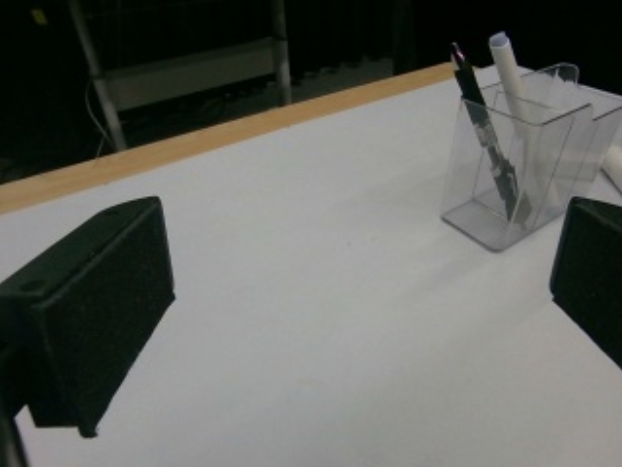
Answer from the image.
Seen from the camera, the spot at (238, 32) lies at a depth of 217.3 centimetres.
The estimated distance from the spot at (133, 156) to the spot at (597, 193) is 47.7 centimetres.
The estimated depth of the spot at (133, 156) from the camera is 48.9 centimetres.
